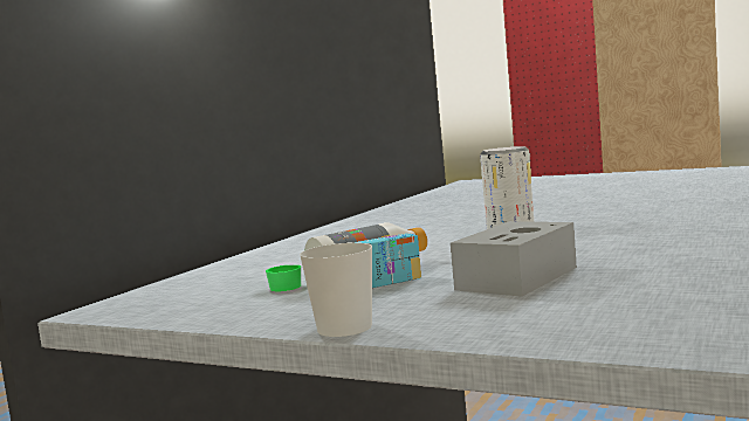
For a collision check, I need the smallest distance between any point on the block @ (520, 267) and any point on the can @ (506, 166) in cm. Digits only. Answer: 14.4
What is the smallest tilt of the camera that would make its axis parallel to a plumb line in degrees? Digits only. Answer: 83
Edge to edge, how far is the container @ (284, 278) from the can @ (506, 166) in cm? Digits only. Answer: 29.0
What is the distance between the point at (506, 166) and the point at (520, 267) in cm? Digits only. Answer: 29.8
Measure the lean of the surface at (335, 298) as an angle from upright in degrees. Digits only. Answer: 6
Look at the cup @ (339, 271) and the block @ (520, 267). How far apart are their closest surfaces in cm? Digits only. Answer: 11.4
